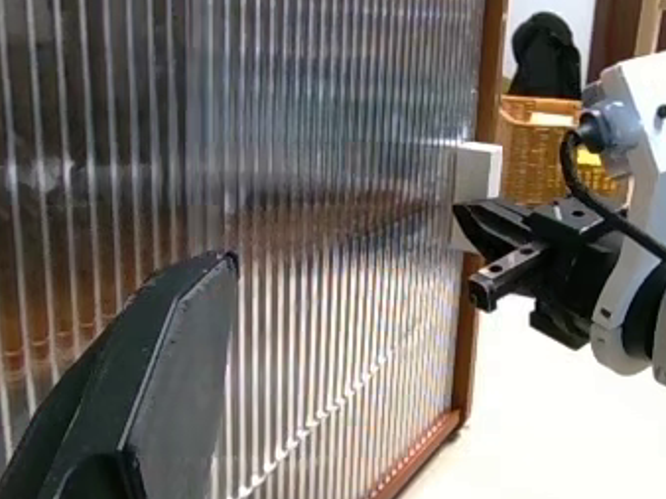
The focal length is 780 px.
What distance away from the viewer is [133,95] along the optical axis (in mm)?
208

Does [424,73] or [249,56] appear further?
[424,73]

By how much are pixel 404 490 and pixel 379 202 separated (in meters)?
0.177

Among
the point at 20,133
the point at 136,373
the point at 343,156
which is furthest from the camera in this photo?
the point at 343,156

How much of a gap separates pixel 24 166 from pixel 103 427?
13.1 centimetres

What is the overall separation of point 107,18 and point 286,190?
9.3 cm

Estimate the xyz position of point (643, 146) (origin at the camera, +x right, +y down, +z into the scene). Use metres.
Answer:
(0.117, -0.039, 0.282)

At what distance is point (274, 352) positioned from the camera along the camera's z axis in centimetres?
28.7

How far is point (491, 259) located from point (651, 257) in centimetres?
9.6

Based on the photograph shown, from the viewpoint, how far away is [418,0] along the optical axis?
32.2 cm

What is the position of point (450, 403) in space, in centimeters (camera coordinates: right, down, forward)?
(7.1, 9.2, 46.5)

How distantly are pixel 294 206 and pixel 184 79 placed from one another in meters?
0.071

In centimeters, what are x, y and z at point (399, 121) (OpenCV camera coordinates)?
(2.8, -5.5, 33.0)

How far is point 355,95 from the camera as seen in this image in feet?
0.975

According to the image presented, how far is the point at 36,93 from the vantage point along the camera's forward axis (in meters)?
0.185

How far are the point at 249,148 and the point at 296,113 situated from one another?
27 mm

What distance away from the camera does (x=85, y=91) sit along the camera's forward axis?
19.6 cm

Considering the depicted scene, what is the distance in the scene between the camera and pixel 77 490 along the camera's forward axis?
0.068 meters

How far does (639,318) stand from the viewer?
1.027ft

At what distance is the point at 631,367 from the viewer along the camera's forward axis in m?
0.331

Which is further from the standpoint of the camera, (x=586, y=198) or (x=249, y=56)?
(x=586, y=198)

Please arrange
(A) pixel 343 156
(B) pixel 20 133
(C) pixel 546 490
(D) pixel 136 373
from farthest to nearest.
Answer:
(C) pixel 546 490
(A) pixel 343 156
(B) pixel 20 133
(D) pixel 136 373
